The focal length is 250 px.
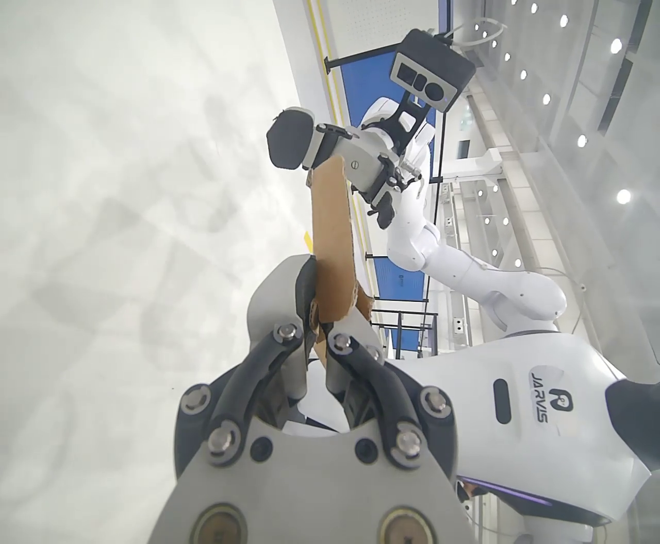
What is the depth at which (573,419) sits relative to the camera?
0.32 metres

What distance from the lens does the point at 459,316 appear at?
4.64 meters

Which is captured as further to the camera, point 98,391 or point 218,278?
point 218,278

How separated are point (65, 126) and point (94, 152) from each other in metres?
0.03

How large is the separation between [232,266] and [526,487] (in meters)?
0.54

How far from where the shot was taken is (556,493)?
11.64 inches

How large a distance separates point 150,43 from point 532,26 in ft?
22.03

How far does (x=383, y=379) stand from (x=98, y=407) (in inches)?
9.97

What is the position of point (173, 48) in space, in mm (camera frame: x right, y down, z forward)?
(-154, -249, 249)

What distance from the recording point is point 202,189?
0.30 meters

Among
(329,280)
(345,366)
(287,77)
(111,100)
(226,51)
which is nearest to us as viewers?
(345,366)

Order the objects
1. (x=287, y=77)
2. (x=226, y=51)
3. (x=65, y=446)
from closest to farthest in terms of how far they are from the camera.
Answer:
1. (x=65, y=446)
2. (x=226, y=51)
3. (x=287, y=77)

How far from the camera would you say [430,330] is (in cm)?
352.6

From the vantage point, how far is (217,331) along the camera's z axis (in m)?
0.34

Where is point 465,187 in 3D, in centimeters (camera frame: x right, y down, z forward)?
(336.2, -199.5, 538.8)

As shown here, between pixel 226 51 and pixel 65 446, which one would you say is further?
pixel 226 51

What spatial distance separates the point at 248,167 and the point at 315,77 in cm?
243.1

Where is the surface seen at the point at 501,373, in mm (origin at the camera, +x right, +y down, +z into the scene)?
(317, 165, 403)

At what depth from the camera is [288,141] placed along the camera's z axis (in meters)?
0.24

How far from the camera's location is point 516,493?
0.33 metres

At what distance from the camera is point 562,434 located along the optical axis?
31.1 cm

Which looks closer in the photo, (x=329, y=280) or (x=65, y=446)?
(x=329, y=280)

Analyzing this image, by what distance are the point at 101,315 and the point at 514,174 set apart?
20.668ft
